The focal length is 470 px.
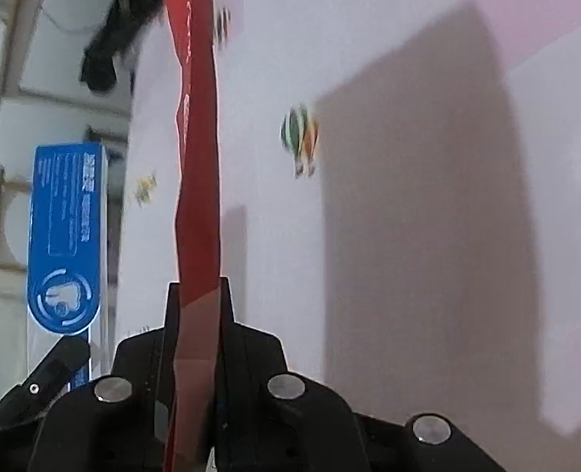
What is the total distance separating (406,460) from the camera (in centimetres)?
7.2

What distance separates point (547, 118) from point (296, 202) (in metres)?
0.168

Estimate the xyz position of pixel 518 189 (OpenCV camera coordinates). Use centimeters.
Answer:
(9.1, -1.5, 17.0)

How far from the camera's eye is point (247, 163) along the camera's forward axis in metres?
0.354

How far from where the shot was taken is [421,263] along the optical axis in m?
0.207

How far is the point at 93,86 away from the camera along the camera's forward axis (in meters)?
1.232

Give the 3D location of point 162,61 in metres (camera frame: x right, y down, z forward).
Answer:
(-0.170, -0.239, 0.599)

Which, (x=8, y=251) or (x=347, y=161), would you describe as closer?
(x=347, y=161)

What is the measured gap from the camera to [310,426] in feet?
0.241

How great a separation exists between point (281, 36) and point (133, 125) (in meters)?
0.405

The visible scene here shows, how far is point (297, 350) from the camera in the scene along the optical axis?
270 mm

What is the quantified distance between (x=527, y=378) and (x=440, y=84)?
13.4 centimetres

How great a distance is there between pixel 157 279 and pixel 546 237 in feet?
1.302

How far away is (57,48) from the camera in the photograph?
1.431 m

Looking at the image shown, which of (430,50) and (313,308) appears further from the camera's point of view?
(313,308)

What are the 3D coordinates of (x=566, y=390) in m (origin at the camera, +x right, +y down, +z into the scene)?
(0.100, 0.056, 0.141)

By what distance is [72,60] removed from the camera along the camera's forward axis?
146.4 cm

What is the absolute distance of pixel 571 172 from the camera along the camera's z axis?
5.96 inches

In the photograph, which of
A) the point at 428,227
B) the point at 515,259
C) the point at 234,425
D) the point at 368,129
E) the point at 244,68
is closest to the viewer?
the point at 234,425

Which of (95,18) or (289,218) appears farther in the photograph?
(95,18)

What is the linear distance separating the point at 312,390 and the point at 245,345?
0.068 feet

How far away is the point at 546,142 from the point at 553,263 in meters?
0.045

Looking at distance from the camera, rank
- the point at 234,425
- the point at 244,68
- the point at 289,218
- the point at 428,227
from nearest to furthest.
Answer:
1. the point at 234,425
2. the point at 428,227
3. the point at 289,218
4. the point at 244,68
